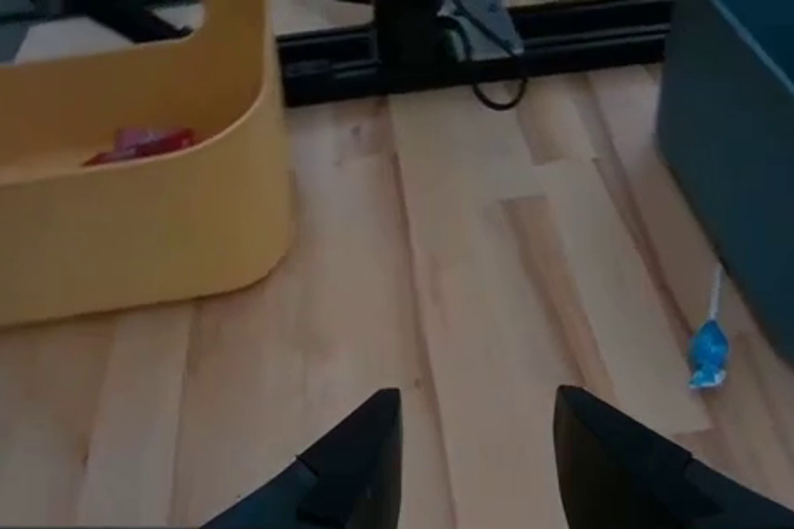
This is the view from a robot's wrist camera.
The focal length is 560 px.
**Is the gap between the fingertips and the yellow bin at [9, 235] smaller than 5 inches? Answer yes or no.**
No

